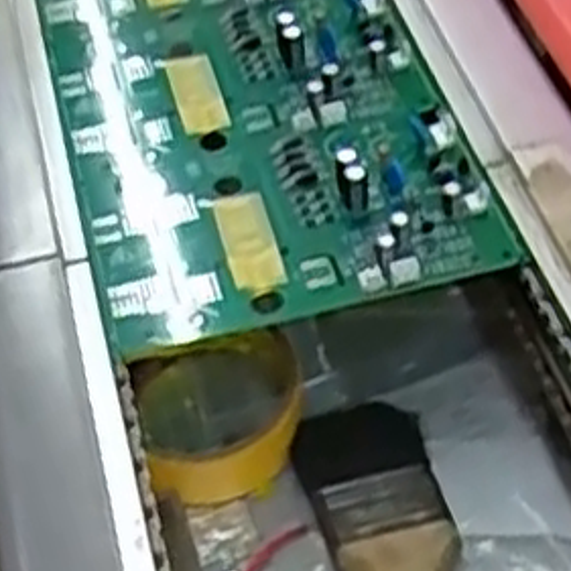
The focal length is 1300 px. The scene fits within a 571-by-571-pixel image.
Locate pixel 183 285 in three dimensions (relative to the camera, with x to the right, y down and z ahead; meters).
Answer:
(-0.039, 0.000, 0.496)

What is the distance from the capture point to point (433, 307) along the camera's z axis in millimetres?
582

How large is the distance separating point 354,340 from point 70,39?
189 millimetres

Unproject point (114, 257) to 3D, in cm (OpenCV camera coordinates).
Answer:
(-6.6, -1.1, 50.3)

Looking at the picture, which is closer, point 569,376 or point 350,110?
point 569,376

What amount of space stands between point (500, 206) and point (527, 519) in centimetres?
12.2

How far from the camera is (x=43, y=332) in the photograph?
1.539 feet

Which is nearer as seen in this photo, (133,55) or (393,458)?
(393,458)

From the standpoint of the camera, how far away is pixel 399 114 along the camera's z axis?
0.556 meters

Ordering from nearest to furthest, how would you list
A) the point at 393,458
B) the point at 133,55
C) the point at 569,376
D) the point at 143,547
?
the point at 143,547 → the point at 569,376 → the point at 393,458 → the point at 133,55

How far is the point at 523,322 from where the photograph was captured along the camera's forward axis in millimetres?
511

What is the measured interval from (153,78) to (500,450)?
0.222 meters

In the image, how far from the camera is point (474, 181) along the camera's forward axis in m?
0.516

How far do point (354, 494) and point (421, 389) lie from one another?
7.2cm

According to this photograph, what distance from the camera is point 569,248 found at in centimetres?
48.3

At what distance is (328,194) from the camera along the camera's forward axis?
524mm

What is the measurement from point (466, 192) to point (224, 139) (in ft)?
0.355

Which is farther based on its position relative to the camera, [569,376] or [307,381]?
[307,381]

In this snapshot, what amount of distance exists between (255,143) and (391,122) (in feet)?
0.191

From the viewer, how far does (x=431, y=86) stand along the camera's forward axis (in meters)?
0.566

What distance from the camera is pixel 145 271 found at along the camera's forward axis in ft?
1.652

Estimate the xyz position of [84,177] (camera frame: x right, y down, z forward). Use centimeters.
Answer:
(-8.4, -4.5, 53.9)

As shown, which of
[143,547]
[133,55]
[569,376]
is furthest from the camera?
[133,55]
